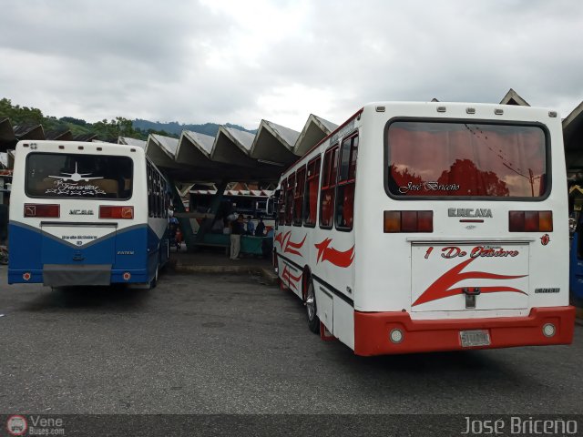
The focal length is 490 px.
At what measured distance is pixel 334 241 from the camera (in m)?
5.70

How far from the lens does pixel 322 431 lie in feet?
12.8

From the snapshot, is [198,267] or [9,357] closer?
[9,357]

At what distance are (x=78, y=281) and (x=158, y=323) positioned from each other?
156 centimetres

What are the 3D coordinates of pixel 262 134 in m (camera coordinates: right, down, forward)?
(-0.88, -2.60, 15.20)

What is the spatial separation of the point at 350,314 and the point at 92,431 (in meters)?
2.49

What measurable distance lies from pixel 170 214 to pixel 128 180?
302 inches

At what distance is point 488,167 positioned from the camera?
491 centimetres

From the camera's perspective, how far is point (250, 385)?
16.2 ft

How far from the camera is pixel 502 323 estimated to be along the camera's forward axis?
15.5 feet

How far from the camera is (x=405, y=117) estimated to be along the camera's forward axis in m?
4.80

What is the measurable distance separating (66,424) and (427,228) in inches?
140

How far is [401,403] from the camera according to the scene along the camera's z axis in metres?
4.54

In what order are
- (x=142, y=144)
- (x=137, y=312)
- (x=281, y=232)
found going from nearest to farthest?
1. (x=137, y=312)
2. (x=281, y=232)
3. (x=142, y=144)

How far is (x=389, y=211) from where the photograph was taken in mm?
4672

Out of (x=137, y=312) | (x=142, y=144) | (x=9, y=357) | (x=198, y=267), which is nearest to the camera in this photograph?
(x=9, y=357)

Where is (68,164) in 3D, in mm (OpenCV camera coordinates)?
(-3769, -917, 8352)

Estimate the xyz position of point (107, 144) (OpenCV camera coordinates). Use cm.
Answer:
(-317, -128, 852)

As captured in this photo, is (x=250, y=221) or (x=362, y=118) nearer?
(x=362, y=118)

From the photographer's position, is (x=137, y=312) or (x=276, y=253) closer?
(x=137, y=312)

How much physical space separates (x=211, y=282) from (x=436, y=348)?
29.6 feet

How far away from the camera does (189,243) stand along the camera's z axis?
2205 centimetres

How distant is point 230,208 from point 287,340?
1885 centimetres
